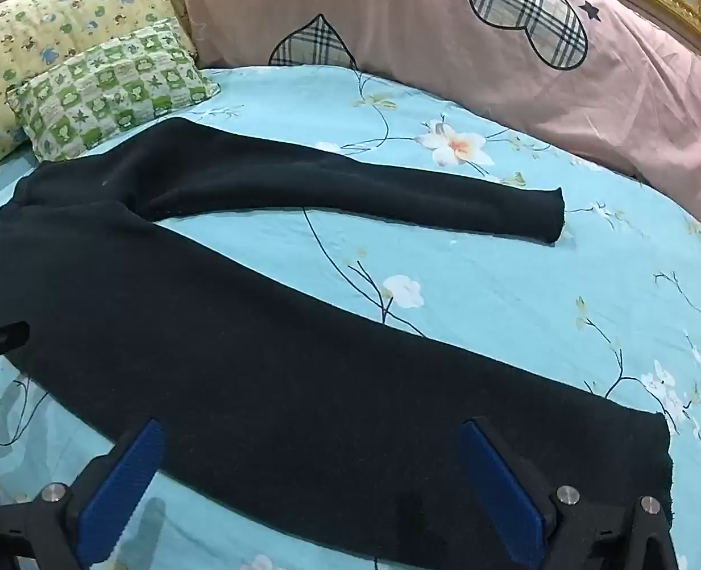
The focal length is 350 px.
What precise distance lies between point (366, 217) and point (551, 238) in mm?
185

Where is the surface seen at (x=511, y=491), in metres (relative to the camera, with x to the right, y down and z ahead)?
(0.044, 0.052, 0.073)

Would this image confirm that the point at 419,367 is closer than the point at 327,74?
Yes

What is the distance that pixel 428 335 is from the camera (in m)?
0.221

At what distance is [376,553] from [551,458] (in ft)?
0.336

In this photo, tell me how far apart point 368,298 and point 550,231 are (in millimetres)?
204

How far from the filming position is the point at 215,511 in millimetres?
131

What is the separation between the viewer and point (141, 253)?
0.222 meters

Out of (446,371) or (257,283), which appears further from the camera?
(257,283)

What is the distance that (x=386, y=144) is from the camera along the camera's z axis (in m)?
0.436

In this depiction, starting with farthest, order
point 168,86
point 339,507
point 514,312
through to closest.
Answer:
point 168,86 > point 514,312 > point 339,507

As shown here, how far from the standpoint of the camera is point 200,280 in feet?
0.692

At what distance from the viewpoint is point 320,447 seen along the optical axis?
0.152 meters

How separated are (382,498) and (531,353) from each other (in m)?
0.141

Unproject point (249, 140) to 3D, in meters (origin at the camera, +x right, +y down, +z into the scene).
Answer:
(-0.111, -0.168, 0.367)

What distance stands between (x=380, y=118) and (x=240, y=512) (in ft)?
1.663

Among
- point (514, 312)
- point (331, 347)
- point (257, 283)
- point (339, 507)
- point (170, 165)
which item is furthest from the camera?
point (170, 165)

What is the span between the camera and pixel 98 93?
400mm

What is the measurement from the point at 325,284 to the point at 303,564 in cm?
18.3

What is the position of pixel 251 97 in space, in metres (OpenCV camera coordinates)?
(-0.159, -0.326, 0.523)

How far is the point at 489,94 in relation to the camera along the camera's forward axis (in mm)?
495

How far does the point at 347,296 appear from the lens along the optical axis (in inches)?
9.67

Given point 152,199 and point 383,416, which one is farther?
point 152,199
